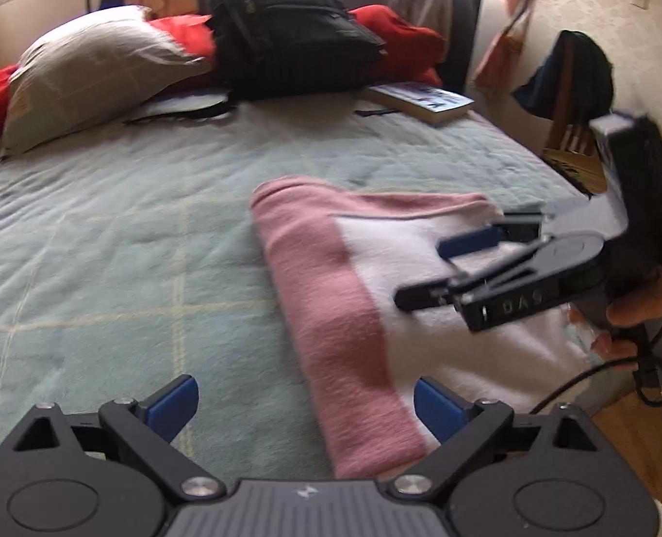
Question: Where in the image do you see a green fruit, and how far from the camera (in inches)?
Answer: This image doesn't seem to have a green fruit in it.

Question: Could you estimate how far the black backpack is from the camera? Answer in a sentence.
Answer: Its depth is about 22.7 inches.

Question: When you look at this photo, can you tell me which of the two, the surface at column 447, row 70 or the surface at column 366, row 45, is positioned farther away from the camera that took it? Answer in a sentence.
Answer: The surface at column 447, row 70 is farther.

